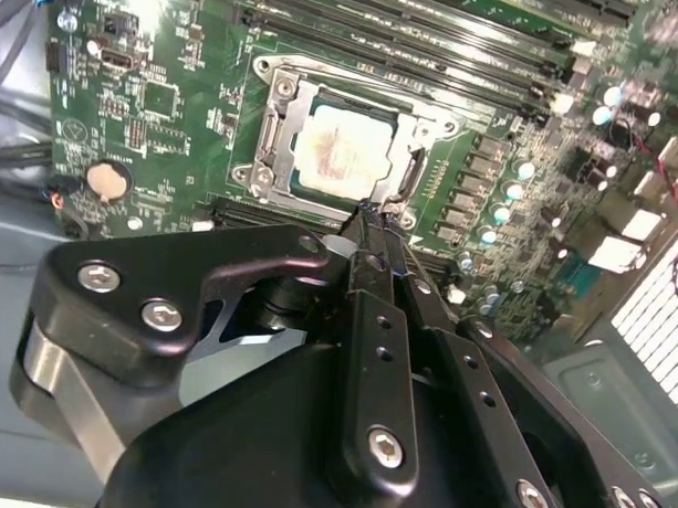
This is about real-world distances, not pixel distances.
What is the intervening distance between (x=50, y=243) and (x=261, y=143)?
0.433ft

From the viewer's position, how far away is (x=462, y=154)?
0.225 m

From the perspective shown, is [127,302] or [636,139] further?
[636,139]

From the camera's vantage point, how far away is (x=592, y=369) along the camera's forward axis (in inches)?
8.69

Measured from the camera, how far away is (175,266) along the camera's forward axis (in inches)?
3.17

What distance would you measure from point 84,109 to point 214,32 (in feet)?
0.252

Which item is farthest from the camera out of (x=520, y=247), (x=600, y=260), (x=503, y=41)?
(x=520, y=247)

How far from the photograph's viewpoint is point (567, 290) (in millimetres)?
266

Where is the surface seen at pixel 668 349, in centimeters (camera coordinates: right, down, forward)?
(15.1, 4.4, 19.8)

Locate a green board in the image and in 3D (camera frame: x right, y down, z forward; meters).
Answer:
(156,104), at (-0.089, -0.073, 0.213)

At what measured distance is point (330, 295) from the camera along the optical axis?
11.2cm

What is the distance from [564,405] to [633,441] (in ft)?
0.415

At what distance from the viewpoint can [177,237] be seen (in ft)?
0.289

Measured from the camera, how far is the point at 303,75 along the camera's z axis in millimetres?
203

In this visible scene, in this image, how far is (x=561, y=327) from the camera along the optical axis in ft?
0.833

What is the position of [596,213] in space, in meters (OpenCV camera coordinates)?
(0.141, -0.022, 0.238)

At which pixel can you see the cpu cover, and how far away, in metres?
(279, 126), 0.212 metres

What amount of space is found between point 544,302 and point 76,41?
284 millimetres

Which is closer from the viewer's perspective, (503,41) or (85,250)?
(85,250)
